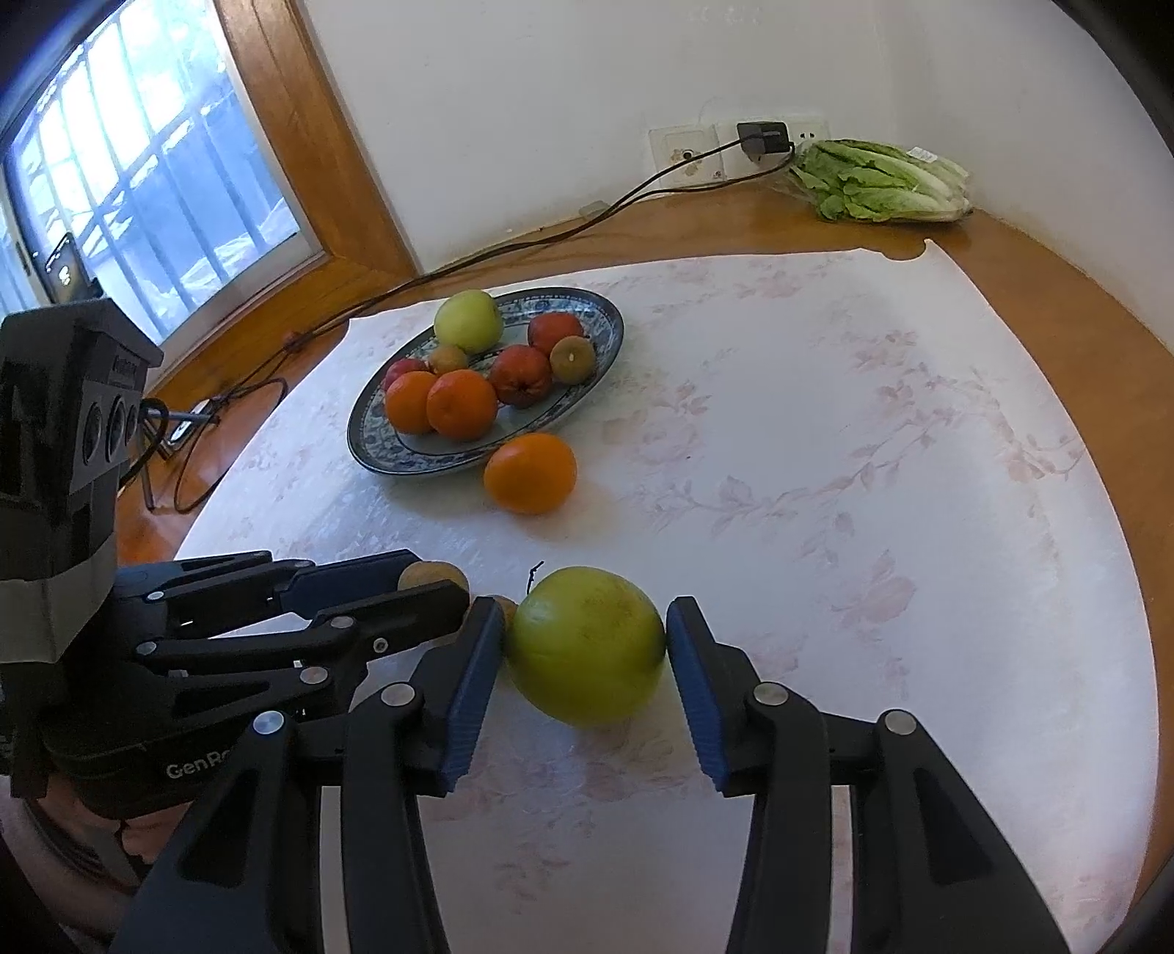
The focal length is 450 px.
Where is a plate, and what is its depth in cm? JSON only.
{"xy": [389, 452], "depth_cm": 23.5}
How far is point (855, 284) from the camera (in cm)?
24.0
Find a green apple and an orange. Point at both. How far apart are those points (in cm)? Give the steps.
Green apple: pixel (585, 641), depth ≈ 10.2 cm
Orange: pixel (532, 472), depth ≈ 17.2 cm
Offset across the image ≈ 4.8 cm
Depth offset = 17.2 - 10.2 = 7.0 cm
Straight-line distance = sqrt(offset across the image^2 + depth offset^2) = sqrt(4.8^2 + 7.0^2) = 8.5 cm
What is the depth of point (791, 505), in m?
0.16
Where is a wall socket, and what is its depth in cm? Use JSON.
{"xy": [674, 144], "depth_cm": 42.9}
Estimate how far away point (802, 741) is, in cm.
6.2
